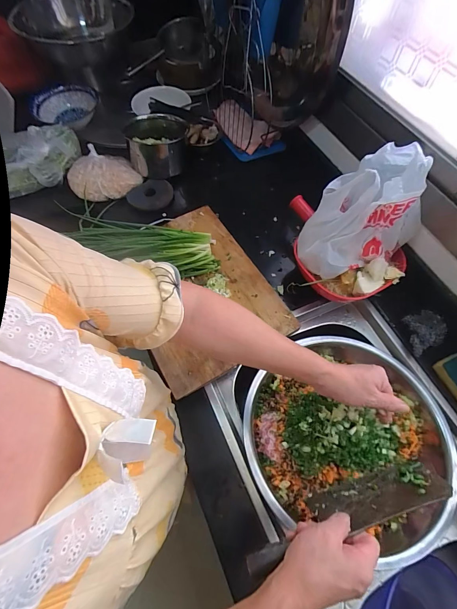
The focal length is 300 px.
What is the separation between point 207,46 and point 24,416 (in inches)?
44.31

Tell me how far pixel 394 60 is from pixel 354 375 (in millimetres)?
565

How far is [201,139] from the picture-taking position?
2.936ft

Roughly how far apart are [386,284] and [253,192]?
1.426 ft

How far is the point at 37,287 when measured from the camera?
22.9cm

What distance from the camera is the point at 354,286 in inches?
23.42

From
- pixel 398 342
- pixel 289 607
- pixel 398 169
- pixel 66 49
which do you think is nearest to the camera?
pixel 289 607

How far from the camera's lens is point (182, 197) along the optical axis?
81.9cm

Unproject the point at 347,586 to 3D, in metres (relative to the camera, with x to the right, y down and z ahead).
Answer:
(0.116, 0.275, 0.290)

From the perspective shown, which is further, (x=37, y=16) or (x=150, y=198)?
(x=37, y=16)

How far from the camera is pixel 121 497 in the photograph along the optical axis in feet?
0.88

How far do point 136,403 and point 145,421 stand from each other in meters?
0.06

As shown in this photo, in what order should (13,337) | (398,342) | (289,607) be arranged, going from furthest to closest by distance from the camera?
(398,342) → (289,607) → (13,337)

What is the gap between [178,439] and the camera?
0.46m

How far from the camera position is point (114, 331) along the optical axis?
1.048 feet

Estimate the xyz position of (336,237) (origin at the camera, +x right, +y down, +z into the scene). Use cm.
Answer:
(20.7, -12.8, 57.9)

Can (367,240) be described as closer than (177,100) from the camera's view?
Yes

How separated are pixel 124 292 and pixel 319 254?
0.42 metres

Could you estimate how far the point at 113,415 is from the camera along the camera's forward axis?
0.906ft

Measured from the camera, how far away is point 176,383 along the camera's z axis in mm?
563

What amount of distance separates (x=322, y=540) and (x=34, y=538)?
27.2cm

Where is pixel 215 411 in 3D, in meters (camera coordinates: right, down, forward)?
(-0.025, 0.204, 0.569)

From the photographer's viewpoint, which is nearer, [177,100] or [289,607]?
[289,607]
